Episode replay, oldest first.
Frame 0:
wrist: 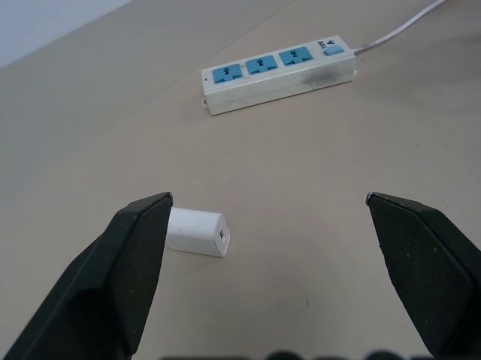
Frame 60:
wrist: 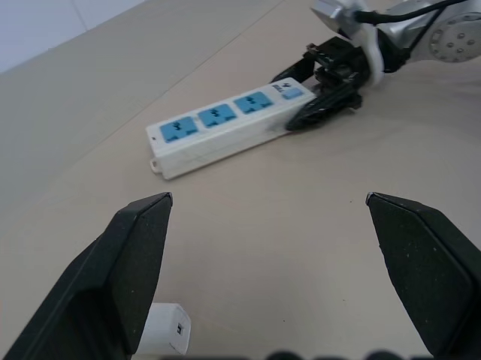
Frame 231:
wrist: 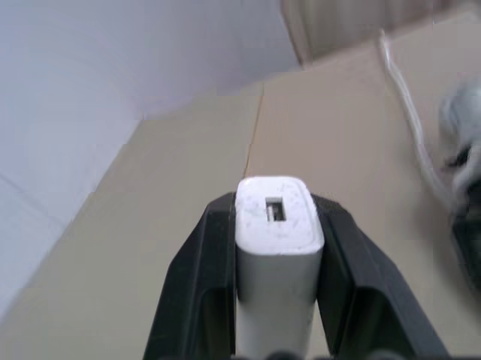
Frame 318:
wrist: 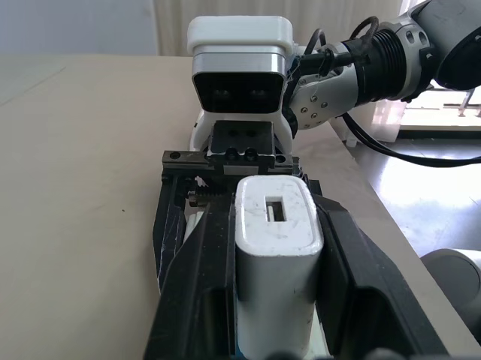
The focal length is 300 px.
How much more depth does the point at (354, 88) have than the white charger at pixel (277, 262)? 0.172 meters
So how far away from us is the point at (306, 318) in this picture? 0.082 meters
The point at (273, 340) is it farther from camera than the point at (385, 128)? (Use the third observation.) no
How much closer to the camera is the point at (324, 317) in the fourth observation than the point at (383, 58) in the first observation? 0.284 meters
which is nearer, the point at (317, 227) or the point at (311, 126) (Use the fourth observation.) the point at (317, 227)
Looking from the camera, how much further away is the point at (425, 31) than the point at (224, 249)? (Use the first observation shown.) 0.143 meters
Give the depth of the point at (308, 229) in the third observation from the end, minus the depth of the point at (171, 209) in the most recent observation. 0.080 meters
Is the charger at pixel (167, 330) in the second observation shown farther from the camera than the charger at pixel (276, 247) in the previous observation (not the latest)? yes
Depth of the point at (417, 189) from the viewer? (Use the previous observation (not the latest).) 0.309 meters
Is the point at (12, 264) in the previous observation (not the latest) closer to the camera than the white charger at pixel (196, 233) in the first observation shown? no
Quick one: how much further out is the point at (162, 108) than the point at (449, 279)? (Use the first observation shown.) 0.317 meters
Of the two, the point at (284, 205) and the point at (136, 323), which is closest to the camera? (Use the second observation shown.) the point at (136, 323)
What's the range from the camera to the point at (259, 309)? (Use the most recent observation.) 0.078 meters
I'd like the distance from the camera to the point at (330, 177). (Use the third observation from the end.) 0.279 meters
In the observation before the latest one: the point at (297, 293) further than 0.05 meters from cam yes
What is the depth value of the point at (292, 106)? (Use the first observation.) 0.336 meters
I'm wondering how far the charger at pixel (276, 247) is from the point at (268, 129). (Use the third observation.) 0.477 meters
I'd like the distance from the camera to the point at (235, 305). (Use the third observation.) 0.066 meters
